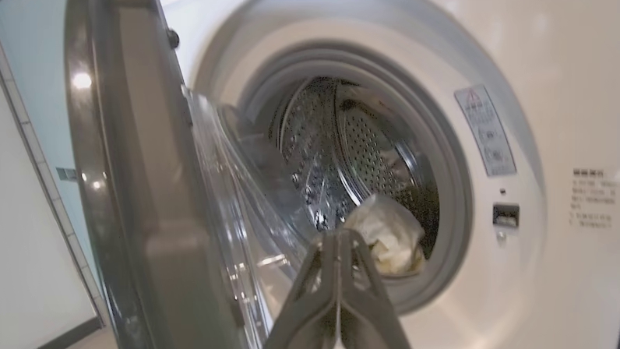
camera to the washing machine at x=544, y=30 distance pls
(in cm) approximately 24.8 centimetres
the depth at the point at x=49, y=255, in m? approximately 1.082 metres
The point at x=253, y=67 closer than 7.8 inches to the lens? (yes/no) no
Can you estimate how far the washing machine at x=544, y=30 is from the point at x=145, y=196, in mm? approximately 265 millimetres
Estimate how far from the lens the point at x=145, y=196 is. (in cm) approximately 14.2 centimetres
